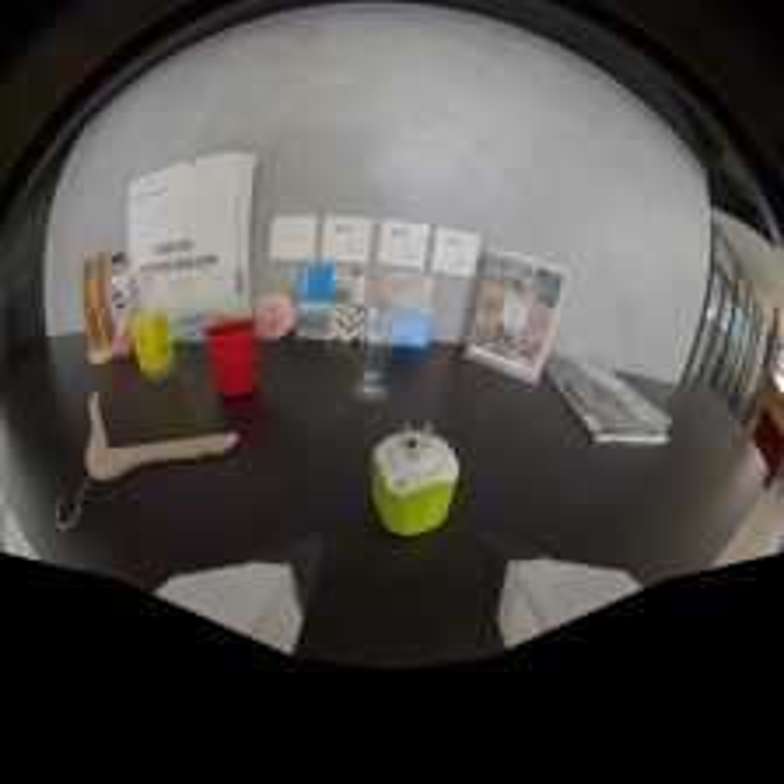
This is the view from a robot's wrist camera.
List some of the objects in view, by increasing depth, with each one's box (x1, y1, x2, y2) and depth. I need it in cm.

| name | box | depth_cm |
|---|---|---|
| green travel adapter | [371, 424, 458, 536] | 20.3 |
| red plastic cup | [203, 322, 256, 396] | 32.2 |
| yellow-green bottle | [133, 273, 175, 382] | 35.3 |
| clear glass | [354, 304, 396, 402] | 36.0 |
| white paper bag | [126, 150, 256, 340] | 36.4 |
| pink flower ball | [256, 294, 294, 340] | 36.6 |
| magazine | [546, 357, 672, 444] | 45.5 |
| white wall socket | [270, 217, 318, 262] | 48.7 |
| magazine | [466, 248, 567, 382] | 49.0 |
| white wall socket | [322, 217, 371, 262] | 49.5 |
| white wall socket | [378, 220, 430, 270] | 50.4 |
| white wall socket | [430, 228, 480, 276] | 51.7 |
| blue white booklet | [294, 266, 368, 343] | 53.7 |

